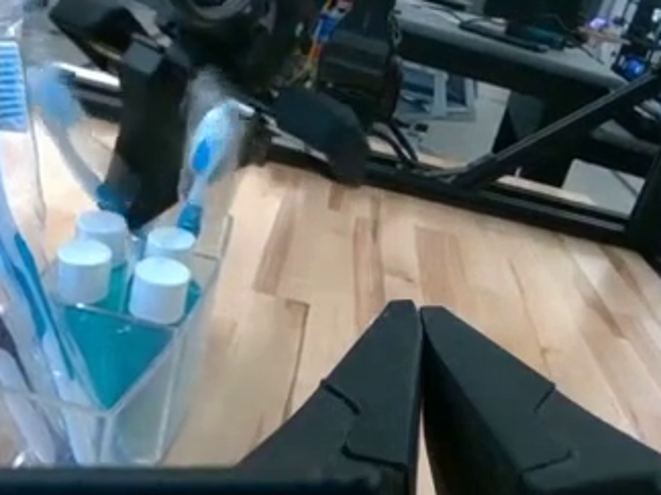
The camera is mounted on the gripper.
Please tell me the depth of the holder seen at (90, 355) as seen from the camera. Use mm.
272 millimeters
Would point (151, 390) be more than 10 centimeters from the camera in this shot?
Yes
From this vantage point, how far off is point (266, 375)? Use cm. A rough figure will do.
39 centimeters
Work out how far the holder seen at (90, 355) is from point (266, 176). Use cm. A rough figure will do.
42 centimeters
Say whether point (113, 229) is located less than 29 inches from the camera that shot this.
Yes
